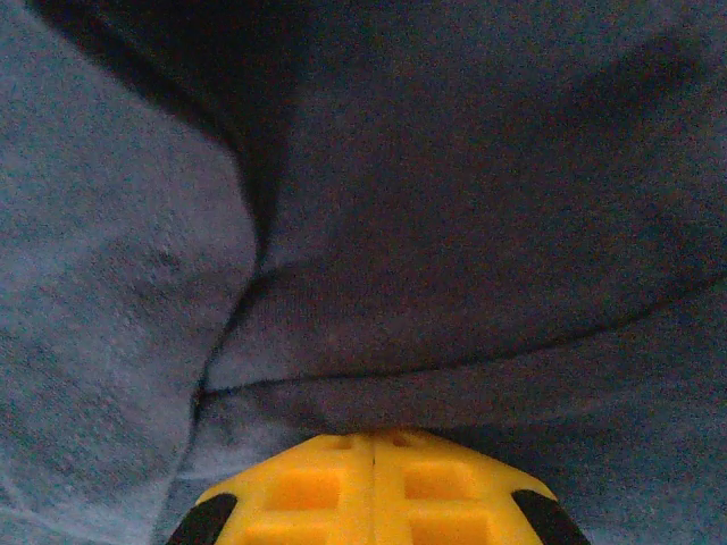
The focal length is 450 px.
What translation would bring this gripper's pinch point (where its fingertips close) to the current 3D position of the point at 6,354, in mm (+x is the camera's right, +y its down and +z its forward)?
(-79, -18, 1)

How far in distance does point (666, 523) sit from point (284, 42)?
0.114m

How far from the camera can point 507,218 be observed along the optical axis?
7.6 centimetres

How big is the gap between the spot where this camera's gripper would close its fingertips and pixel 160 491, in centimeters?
4.7

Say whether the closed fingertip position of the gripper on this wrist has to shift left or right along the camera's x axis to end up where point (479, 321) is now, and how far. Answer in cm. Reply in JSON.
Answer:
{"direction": "right", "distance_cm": 2.0}

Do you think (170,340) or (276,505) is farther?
(170,340)

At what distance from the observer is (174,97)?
0.075 meters

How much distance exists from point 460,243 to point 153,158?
0.058 meters

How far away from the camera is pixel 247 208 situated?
0.080m

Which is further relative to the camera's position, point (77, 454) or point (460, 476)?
point (77, 454)

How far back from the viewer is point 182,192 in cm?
8.2

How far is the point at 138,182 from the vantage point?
3.26 inches

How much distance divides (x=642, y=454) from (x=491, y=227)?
5.2 centimetres

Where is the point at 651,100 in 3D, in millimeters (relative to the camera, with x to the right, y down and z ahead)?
(44, -26, 67)

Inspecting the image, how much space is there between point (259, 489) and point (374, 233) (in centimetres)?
4.6

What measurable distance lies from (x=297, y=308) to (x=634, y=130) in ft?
0.214

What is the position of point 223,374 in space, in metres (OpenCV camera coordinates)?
(-0.029, 0.021, 0.090)

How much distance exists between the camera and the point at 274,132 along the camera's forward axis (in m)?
0.080

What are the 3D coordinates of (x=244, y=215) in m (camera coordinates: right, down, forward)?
(-0.022, -0.010, 0.081)

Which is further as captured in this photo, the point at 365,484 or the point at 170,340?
the point at 170,340

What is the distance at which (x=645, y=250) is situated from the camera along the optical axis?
73 mm

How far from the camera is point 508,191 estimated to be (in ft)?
0.245

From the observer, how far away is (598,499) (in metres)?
0.086
